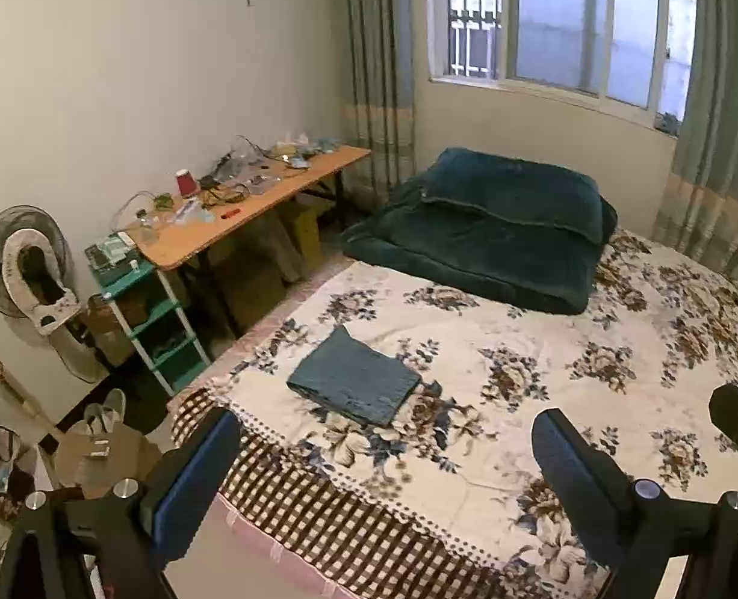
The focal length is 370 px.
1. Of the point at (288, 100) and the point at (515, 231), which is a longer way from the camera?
the point at (288, 100)
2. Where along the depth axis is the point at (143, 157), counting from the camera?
129 centimetres
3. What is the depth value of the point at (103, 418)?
129 centimetres
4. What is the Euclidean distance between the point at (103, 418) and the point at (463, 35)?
269 centimetres
